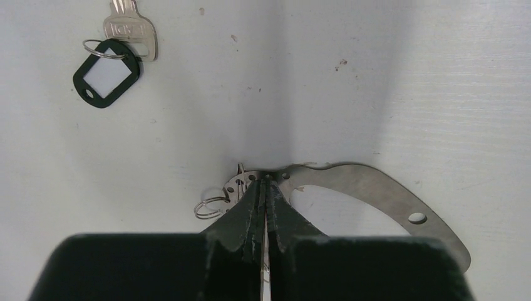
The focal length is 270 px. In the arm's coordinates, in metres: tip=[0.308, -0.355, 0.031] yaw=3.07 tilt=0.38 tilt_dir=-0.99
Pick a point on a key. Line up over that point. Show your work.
Key: at (128, 27)
Going straight down, the gripper lands at: (269, 179)
Gap right in the picture: about -0.064 m
Gap up in the picture: about 0.078 m
Picture right, in the arm's axes = (cos(yaw), sin(yaw)) = (cos(3.07), sin(3.07)) = (-0.997, 0.072)
Picture up, in the arm's axes = (-sin(yaw), cos(yaw)) = (-0.072, -0.997)
Move = gap right * picture right + gap up * picture up = -0.064 * (-0.997, 0.072) + 0.078 * (-0.072, -0.997) = (0.058, -0.082) m
New position = tip + move = (0.308, -0.355) + (0.058, -0.082) = (0.366, -0.437) m
Distance to move = sqrt(0.058^2 + (-0.082)^2) = 0.100 m
Lined up before moving (within 0.02 m)? 0.100 >= 0.02, so no
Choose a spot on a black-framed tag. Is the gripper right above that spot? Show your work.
Black-framed tag: at (111, 46)
Going straight down, the gripper lands at: (269, 179)
Gap right in the picture: about -0.074 m
Gap up in the picture: about 0.070 m
Picture right, in the arm's axes = (cos(yaw), sin(yaw)) = (cos(3.07), sin(3.07)) = (-0.997, 0.072)
Picture up, in the arm's axes = (-sin(yaw), cos(yaw)) = (-0.072, -0.997)
Move = gap right * picture right + gap up * picture up = -0.074 * (-0.997, 0.072) + 0.070 * (-0.072, -0.997) = (0.069, -0.075) m
New position = tip + move = (0.308, -0.355) + (0.069, -0.075) = (0.377, -0.430) m
Distance to move = sqrt(0.069^2 + (-0.075)^2) = 0.102 m
Lined up (within 0.02 m)? 0.102 >= 0.02, so no
